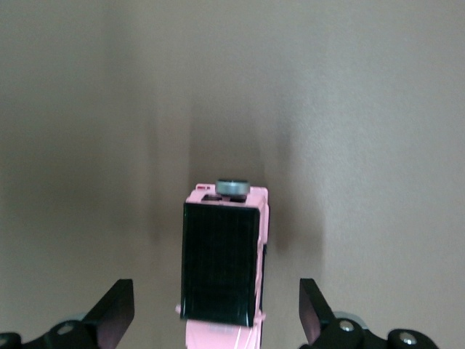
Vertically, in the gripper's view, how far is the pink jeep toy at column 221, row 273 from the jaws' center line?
16 millimeters up
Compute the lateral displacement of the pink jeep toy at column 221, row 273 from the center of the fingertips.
4 millimeters right
